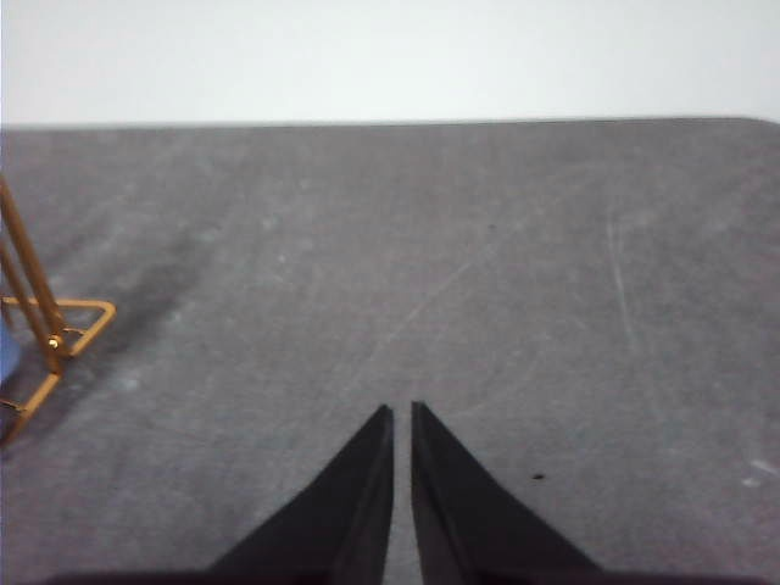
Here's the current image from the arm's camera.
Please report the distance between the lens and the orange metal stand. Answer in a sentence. The range from the camera to the orange metal stand is 30.3 cm.
